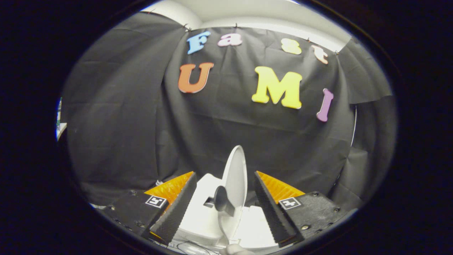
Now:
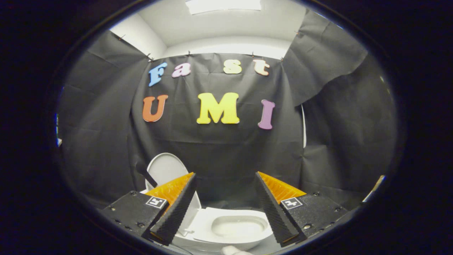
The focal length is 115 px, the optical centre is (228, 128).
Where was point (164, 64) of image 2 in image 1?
[207, 32]
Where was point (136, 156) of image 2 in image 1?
[165, 133]
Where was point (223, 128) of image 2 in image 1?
[281, 111]
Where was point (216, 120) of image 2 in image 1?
[275, 101]
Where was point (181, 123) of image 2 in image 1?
[229, 97]
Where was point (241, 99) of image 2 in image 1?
[304, 82]
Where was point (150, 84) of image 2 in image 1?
[189, 52]
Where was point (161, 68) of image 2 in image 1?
[203, 37]
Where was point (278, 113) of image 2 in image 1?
[334, 107]
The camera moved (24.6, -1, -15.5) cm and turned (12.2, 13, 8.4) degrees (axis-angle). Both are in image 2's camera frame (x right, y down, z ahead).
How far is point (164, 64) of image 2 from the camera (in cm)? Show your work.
Match in image 1: (207, 32)
Lens distortion: too large to triangulate
Estimated depth ≈ 110.8 cm
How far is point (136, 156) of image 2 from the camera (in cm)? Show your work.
Match in image 1: (165, 133)
Lens distortion: too large to triangulate
Estimated depth ≈ 97.4 cm
